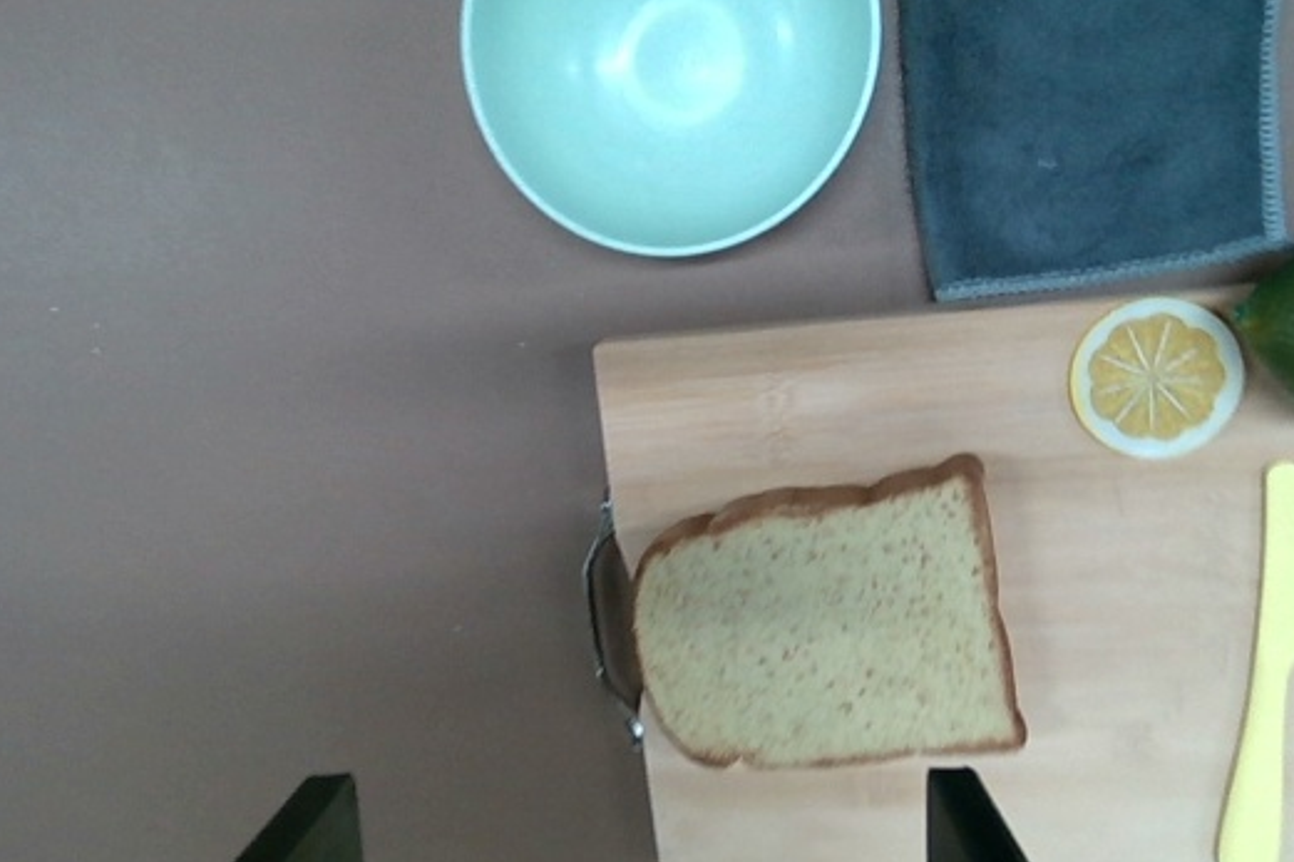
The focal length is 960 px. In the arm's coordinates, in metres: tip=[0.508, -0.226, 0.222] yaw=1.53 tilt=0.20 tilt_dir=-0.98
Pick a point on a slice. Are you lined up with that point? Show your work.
Slice: at (828, 612)
Going straight down, the gripper lands at: (765, 457)
Offset right in the picture ≈ 0.025 m
Offset up in the picture ≈ -0.056 m
Picture right, in the arm's axes = (cos(yaw), sin(yaw)) = (cos(1.53), sin(1.53)) = (0.041, 0.999)
Picture up, in the arm's axes = (-sin(yaw), cos(yaw)) = (-0.999, 0.041)
Move = offset right * picture right + offset up * picture up = 0.025 * (0.041, 0.999) + (-0.056) * (-0.999, 0.041) = (0.057, 0.023) m
Goal = tip + move = (0.508, -0.226) + (0.057, 0.023) = (0.565, -0.203) m
Length of the move = sqrt(0.057^2 + 0.023^2) = 0.061 m
Lined up (within 0.02 m)? 0.061 >= 0.02, so no
